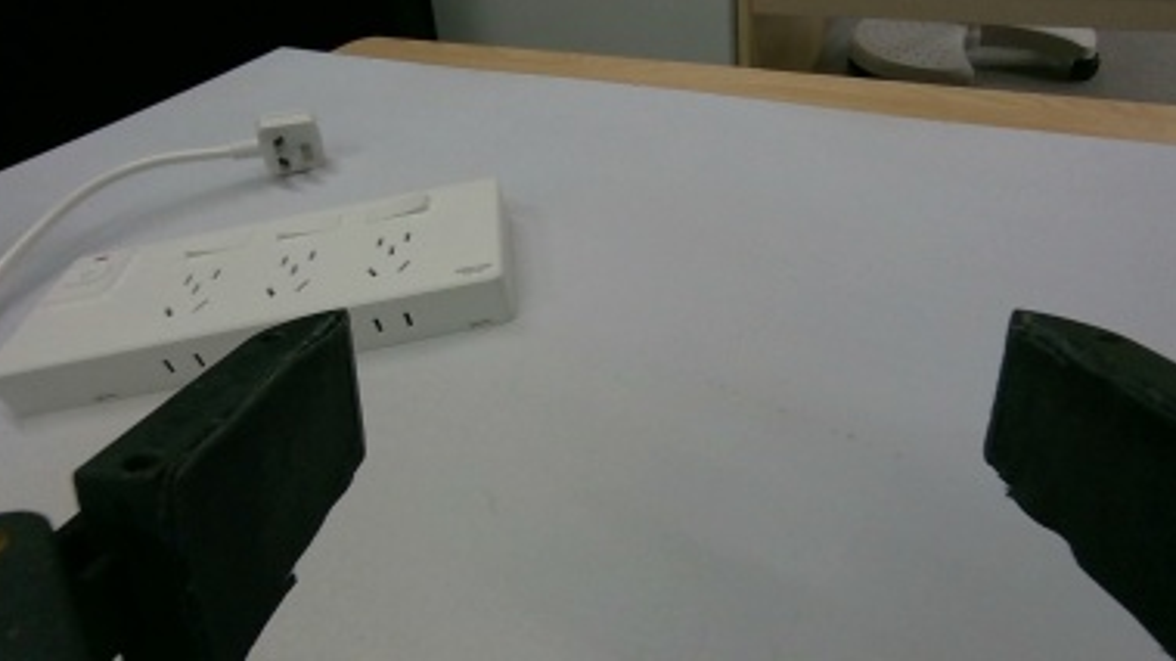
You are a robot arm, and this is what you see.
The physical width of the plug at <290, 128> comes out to 3.6 centimetres.
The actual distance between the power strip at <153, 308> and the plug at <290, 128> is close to 16.2 centimetres.
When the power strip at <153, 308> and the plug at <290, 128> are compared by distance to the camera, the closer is the power strip.
